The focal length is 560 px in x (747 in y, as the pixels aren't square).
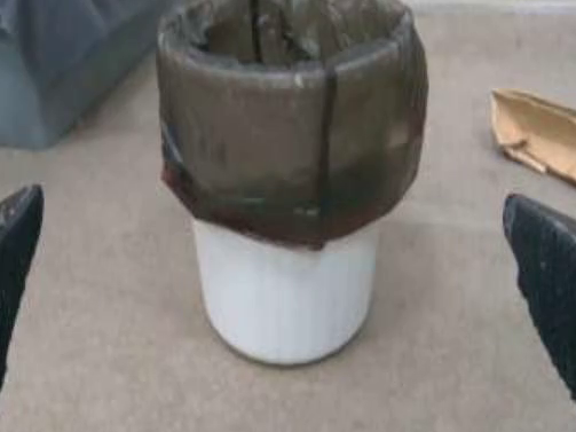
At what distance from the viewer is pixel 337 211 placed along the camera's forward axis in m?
0.520

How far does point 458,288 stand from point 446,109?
1.446 ft

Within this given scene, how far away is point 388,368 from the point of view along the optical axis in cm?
60.8

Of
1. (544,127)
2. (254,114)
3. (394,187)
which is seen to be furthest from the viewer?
(544,127)

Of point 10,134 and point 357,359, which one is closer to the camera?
point 357,359

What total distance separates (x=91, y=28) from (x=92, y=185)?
0.206m

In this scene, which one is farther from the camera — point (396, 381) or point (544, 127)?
point (544, 127)

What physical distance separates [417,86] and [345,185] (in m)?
0.104

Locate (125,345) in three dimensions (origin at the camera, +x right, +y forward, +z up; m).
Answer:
(-0.187, 0.624, -0.112)

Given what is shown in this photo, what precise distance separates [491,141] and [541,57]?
0.363 metres

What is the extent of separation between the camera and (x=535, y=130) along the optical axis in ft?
2.978

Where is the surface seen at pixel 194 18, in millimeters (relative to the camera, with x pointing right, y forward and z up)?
(-104, 610, 164)

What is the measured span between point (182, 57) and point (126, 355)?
276 mm

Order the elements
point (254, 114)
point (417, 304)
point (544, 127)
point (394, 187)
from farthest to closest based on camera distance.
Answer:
point (544, 127) > point (417, 304) > point (394, 187) > point (254, 114)

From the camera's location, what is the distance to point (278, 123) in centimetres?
46.7

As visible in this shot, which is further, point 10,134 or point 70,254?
point 10,134

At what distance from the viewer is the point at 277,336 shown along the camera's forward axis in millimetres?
579

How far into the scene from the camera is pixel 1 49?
91.3cm

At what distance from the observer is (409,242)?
77.1 cm

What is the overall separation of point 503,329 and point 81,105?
815 millimetres

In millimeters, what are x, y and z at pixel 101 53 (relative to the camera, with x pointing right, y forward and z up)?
(-387, 1114, 254)

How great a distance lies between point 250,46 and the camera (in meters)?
0.670

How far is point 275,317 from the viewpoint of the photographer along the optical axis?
1.869 feet
